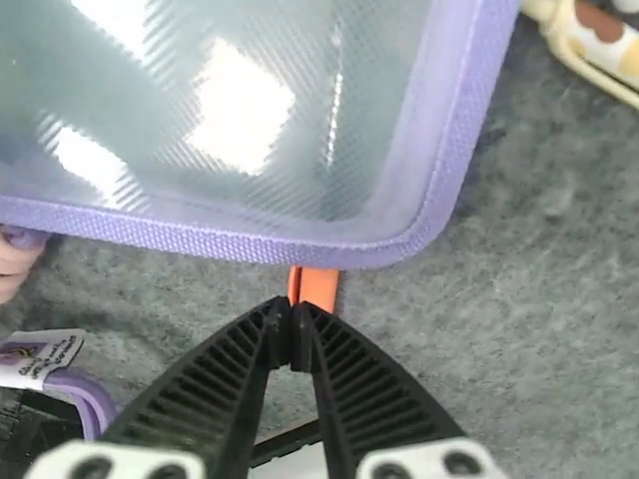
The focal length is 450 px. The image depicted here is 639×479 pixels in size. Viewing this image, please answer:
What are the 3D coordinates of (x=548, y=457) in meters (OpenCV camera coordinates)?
(0.094, 0.093, 0.192)

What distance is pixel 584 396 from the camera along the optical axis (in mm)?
177

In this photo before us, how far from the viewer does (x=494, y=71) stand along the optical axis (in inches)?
4.76

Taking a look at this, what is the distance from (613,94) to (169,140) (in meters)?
0.129

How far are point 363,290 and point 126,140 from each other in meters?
0.089

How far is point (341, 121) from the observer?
0.132 m

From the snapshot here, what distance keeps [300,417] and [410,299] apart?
69 mm

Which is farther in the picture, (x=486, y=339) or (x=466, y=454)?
(x=486, y=339)

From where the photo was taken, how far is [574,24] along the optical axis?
0.387 ft

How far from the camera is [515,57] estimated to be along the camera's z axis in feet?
0.410

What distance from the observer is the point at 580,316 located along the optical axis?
161mm

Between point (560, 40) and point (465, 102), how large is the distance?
0.029m

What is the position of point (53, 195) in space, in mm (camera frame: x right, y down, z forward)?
(-86, -14, 140)

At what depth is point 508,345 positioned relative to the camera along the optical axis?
0.166 meters

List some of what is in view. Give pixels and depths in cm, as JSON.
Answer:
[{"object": "purple strap", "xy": [71, 384], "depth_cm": 14.9}, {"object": "pouch", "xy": [440, 200], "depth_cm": 13.9}, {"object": "pen", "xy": [584, 30], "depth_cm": 11.8}]

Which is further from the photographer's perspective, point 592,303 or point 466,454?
point 592,303

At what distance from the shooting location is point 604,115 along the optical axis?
0.432 feet

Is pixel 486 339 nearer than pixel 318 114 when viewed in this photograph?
No
